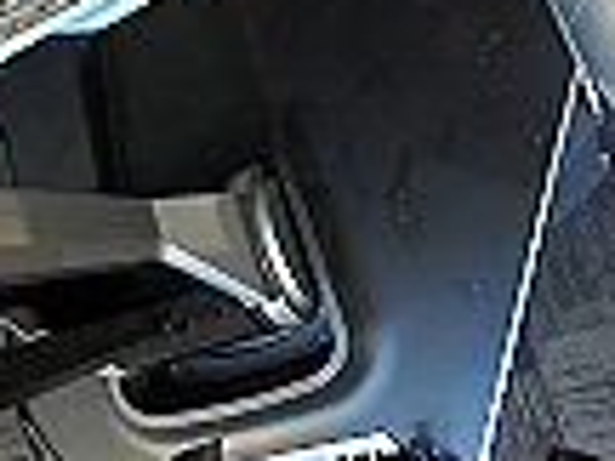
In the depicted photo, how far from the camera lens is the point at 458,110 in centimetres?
38.3

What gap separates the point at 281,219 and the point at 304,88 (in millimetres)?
131

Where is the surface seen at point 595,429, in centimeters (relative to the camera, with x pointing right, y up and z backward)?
(35.6, -24.7, -61.7)

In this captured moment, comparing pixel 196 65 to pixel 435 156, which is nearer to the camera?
pixel 435 156

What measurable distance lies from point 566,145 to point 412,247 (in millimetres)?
133

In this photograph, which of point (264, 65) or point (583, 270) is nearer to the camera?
point (264, 65)

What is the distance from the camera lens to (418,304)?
375 millimetres

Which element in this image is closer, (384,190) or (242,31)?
(384,190)

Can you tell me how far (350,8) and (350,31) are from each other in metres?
0.020

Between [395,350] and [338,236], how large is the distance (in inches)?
3.85

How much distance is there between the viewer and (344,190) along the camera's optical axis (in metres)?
0.402

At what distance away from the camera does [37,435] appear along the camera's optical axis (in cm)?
46.7

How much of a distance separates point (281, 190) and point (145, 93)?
23.5 centimetres

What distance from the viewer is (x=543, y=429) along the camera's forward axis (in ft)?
2.078

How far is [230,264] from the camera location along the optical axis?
0.292 m

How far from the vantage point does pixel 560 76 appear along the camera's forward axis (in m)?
0.364

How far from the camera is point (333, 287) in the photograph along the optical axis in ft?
1.234

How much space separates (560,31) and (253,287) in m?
0.291

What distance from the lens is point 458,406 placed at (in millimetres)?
360

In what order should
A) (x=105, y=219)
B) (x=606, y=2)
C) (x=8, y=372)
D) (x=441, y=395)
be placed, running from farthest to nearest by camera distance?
(x=606, y=2) → (x=441, y=395) → (x=105, y=219) → (x=8, y=372)

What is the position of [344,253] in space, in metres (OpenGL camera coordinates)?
(0.029, -0.018, -0.396)

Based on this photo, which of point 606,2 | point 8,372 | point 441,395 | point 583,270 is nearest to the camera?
point 8,372

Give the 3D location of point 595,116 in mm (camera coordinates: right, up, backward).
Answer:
(211, 84, -367)
